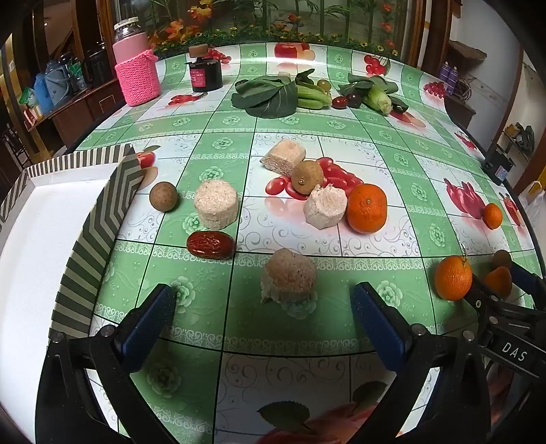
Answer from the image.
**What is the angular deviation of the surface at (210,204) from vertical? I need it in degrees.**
80 deg

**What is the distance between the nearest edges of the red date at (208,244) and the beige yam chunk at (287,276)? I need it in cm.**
2.1 centimeters

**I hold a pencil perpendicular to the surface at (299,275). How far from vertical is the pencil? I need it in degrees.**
10 deg

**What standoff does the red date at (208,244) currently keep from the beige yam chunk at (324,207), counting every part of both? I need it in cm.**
4.9 centimeters

